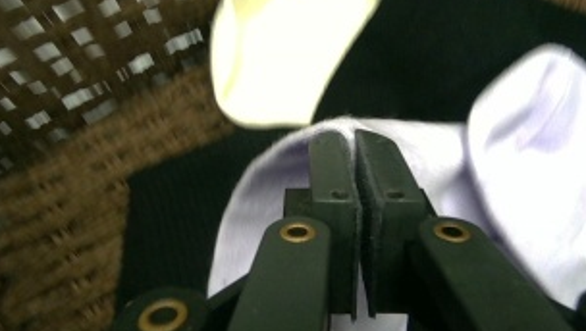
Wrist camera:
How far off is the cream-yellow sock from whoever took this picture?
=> 18.5 centimetres.
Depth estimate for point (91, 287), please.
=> 16.9 centimetres.
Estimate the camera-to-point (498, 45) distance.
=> 15.8 centimetres.
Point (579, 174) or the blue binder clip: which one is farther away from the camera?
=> Not in the image.
